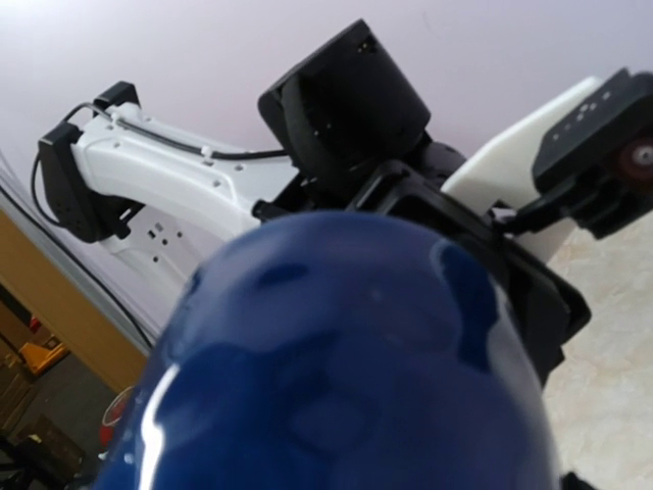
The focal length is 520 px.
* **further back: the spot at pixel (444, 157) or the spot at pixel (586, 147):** The spot at pixel (444, 157).
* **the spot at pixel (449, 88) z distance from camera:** 0.629m.
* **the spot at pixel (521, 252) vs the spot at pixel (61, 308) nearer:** The spot at pixel (521, 252).
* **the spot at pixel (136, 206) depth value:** 0.441m.
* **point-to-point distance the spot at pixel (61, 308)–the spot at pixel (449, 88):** 1.446m.
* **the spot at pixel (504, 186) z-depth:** 0.165m.
